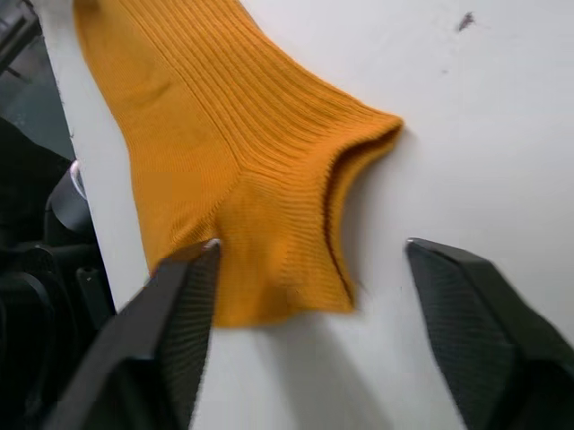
| 3D dist the point at x=521, y=303 to the point at x=296, y=370 (cm) | 6.8 |
| the point at x=296, y=370/the point at x=521, y=303 farther from lens | point at x=296, y=370 |
| farther one between the point at x=219, y=19 and the point at x=319, y=65 | point at x=219, y=19 |
| nearest pick (the point at x=64, y=53, the point at x=298, y=65) | point at x=298, y=65 |
| camera range to the point at x=300, y=309 (cm) | 11.0 |
| estimated 3D distance, the point at x=219, y=19 to the point at x=64, y=53 (cm) | 12.9 |
